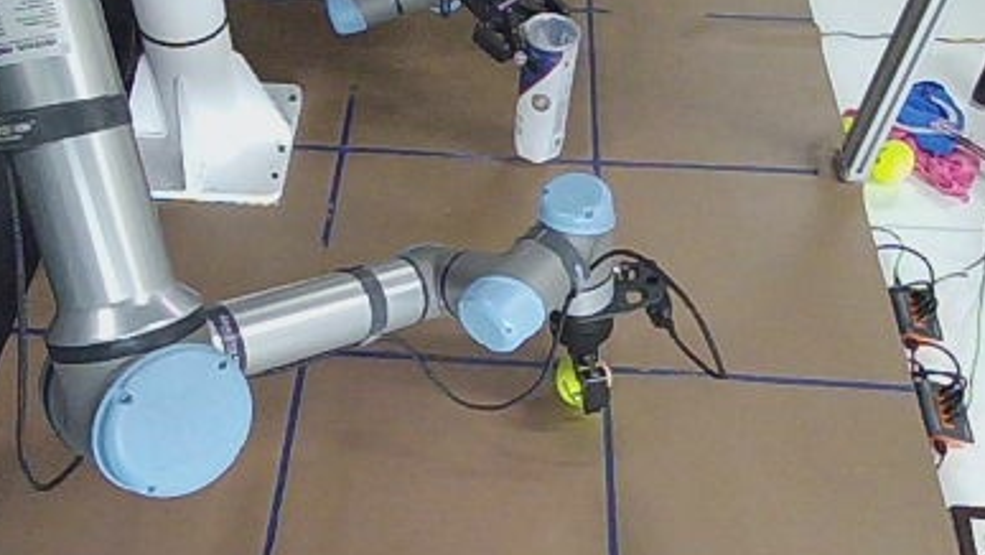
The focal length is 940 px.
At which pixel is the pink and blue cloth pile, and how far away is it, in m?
(932, 118), 1.646 m
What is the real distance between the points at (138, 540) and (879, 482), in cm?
88.6
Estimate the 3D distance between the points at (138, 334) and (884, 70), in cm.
112.7
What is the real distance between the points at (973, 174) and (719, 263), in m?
0.582
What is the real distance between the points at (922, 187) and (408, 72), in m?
0.886
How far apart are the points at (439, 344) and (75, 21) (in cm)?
72.4
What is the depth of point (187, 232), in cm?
137.5
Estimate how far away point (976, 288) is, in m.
1.448
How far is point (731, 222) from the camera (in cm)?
139.3
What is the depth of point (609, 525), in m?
1.104
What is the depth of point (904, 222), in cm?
153.7
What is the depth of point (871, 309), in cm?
129.5
